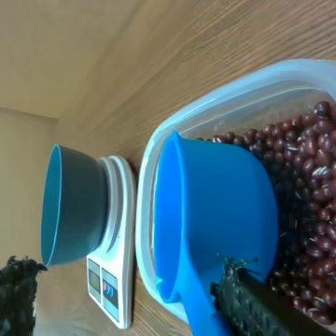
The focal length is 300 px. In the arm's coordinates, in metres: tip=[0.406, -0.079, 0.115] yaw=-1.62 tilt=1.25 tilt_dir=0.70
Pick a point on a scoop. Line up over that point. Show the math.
Scoop: pixel (208, 215)
Where the gripper would land: (317, 277)
Offset right in the picture ≈ -0.007 m
Offset up in the picture ≈ 0.025 m
Picture right, in the arm's axes = (cos(yaw), sin(yaw)) = (cos(-1.62), sin(-1.62)) = (-0.049, -0.999)
Picture up, in the arm's axes = (-sin(yaw), cos(yaw)) = (0.999, -0.049)
Move = offset right × picture right + offset up × picture up = -0.007 × (-0.049, -0.999) + 0.025 × (0.999, -0.049) = (0.025, 0.006) m
New position = tip + move = (0.406, -0.079) + (0.025, 0.006) = (0.431, -0.073) m
Length of the move = √(0.025² + 0.006²) = 0.026 m
Lined up before the move (within 0.02 m)? 0.026 ≥ 0.02, so no
